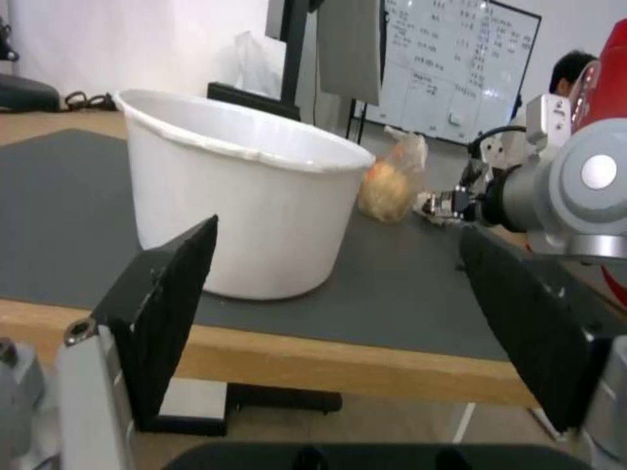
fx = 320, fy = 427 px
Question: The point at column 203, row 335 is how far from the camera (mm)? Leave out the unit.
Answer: 218

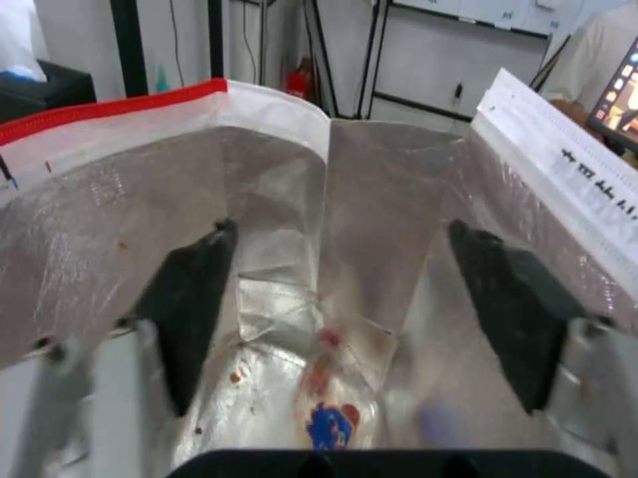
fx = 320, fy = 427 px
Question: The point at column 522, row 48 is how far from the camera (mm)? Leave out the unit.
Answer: 2454

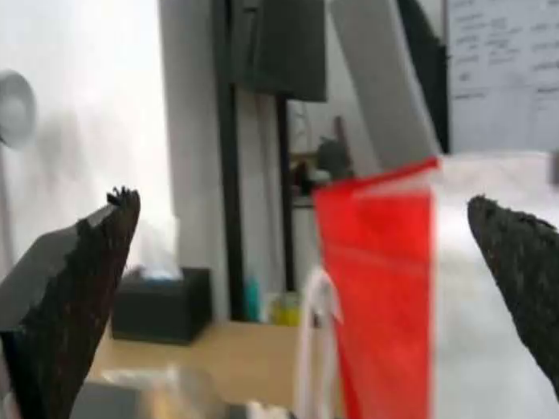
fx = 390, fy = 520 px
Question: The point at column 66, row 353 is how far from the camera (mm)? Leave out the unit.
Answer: 87

